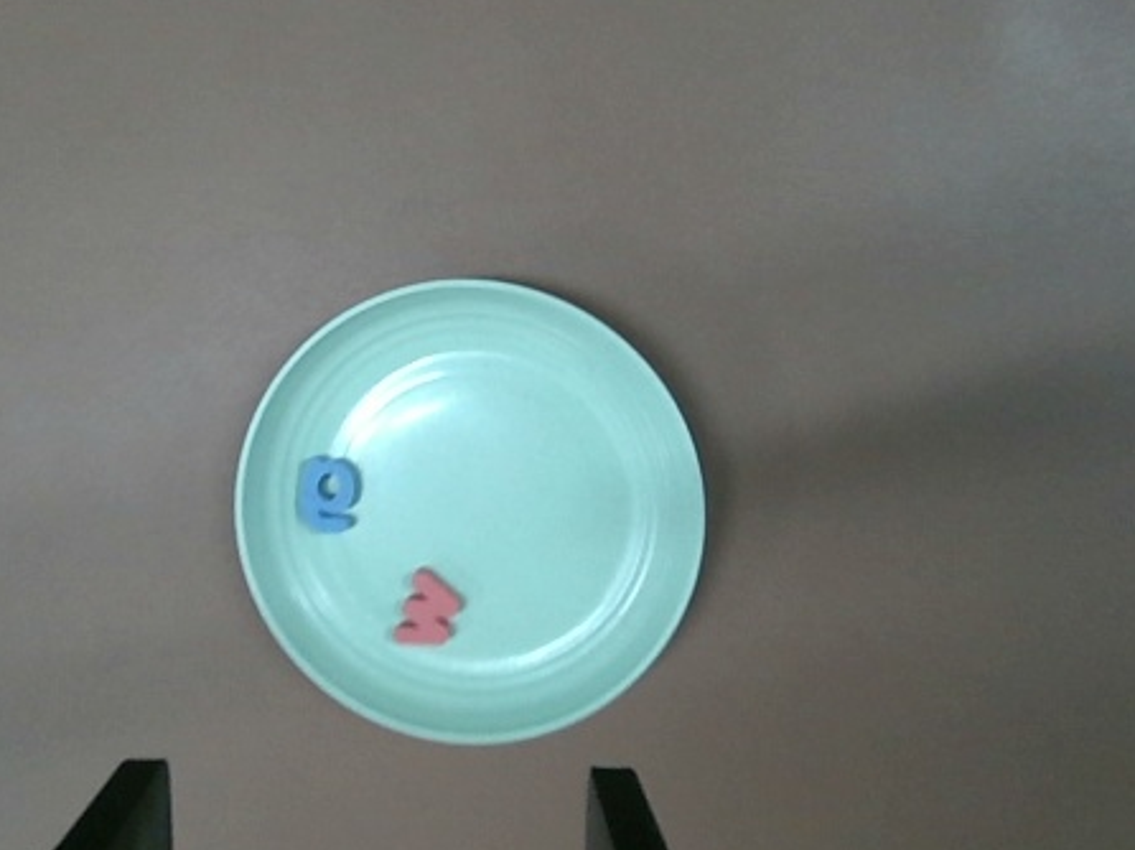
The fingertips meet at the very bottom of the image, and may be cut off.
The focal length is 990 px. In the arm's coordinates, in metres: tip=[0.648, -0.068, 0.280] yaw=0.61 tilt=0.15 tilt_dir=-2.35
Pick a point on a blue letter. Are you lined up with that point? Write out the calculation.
Blue letter: pixel (332, 494)
Going straight down, the gripper lands at: (508, 531)
Gap right in the image ≈ -0.079 m
Gap up in the image ≈ 0.016 m
Image right, in the arm's axes = (cos(yaw), sin(yaw)) = (cos(0.61), sin(0.61)) = (0.820, 0.573)
Image up, in the arm's axes = (-sin(yaw), cos(yaw)) = (-0.573, 0.820)
Move = gap right * image right + gap up * image up = -0.079 * (0.820, 0.573) + 0.016 * (-0.573, 0.820) = (-0.074, -0.032) m
Target = tip + move = (0.648, -0.068) + (-0.074, -0.032) = (0.574, -0.100) m
Length of the move = sqrt((-0.074)^2 + (-0.032)^2) = 0.081 m
Lined up (within 0.02 m)? 0.081 >= 0.02, so no
